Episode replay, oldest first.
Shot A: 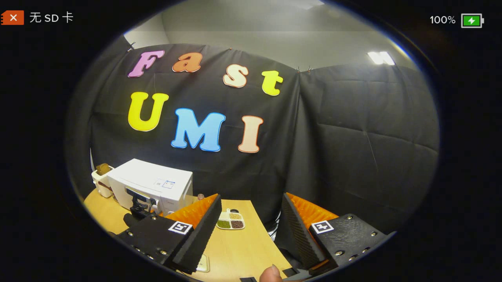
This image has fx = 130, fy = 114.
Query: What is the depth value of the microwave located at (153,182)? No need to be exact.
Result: 387 mm.
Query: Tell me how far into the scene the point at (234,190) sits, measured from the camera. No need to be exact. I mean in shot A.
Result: 799 mm.
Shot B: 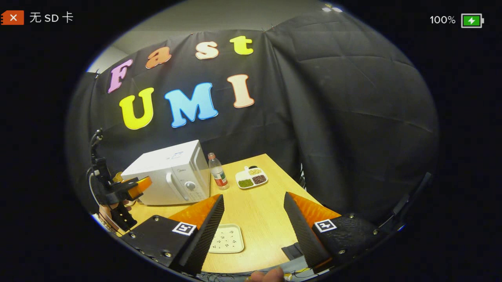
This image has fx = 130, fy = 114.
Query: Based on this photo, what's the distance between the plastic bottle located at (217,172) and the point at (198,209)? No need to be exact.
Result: 450 mm.
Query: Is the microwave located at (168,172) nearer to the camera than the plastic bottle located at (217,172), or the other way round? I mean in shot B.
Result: The microwave.
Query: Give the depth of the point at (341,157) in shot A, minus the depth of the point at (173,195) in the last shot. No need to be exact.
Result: 121 mm.
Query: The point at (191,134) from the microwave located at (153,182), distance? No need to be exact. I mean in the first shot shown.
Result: 399 mm.
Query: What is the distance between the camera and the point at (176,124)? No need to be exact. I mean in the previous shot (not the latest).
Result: 658 mm.
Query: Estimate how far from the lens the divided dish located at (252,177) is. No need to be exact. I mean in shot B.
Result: 627 mm.
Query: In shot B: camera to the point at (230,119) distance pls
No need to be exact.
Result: 785 mm.
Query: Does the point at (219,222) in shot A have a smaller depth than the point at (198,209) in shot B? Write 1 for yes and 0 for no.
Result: 0
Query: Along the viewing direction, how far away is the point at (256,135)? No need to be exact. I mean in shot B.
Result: 859 mm.
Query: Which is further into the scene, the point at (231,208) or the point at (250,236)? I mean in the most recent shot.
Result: The point at (231,208).
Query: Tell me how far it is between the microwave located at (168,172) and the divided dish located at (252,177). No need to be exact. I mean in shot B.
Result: 402 mm.
